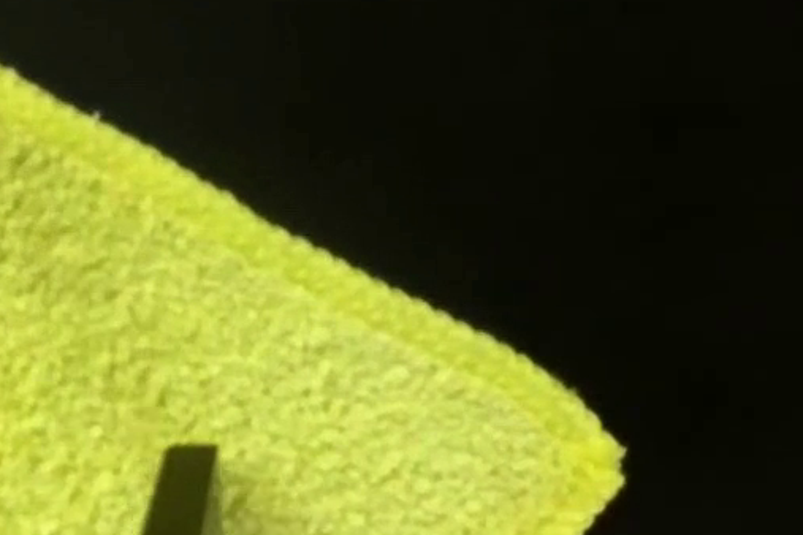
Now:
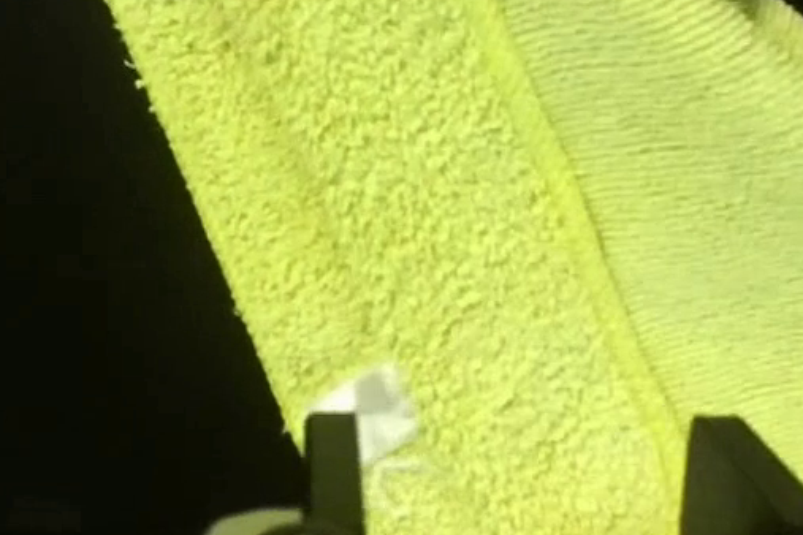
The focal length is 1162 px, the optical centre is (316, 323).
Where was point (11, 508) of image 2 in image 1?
out of view
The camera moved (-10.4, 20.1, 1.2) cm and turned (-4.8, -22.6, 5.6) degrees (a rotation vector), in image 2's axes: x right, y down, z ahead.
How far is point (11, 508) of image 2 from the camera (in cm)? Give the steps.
Same point in image 1: out of view, so can't triangulate
Estimated depth ≈ 30.4 cm
